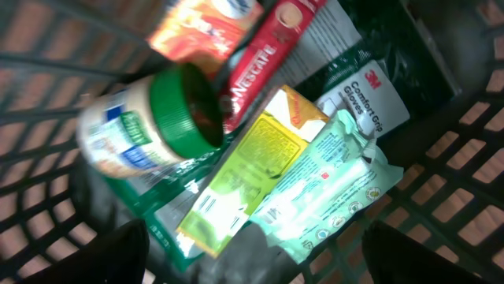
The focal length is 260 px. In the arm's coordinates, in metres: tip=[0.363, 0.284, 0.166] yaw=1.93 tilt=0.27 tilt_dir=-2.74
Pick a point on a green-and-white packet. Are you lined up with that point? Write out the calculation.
Green-and-white packet: at (331, 184)
Going straight down, the gripper lands at: (254, 169)
Error right in the picture ≈ 0.066 m
Error up in the picture ≈ -0.025 m
Picture right, in the arm's axes = (cos(yaw), sin(yaw)) = (cos(1.93), sin(1.93)) = (-0.352, 0.936)
Picture up, in the arm's axes = (-sin(yaw), cos(yaw)) = (-0.936, -0.352)
Move = error right × picture right + error up × picture up = 0.066 × (-0.352, 0.936) + (-0.025) × (-0.936, -0.352) = (0.000, 0.071) m
New position = tip + move = (0.363, 0.284) + (0.000, 0.071) = (0.363, 0.355) m
Distance to move = √(0.000² + 0.071²) = 0.071 m
Lined up (within 0.02 m)? 0.071 ≥ 0.02, so no
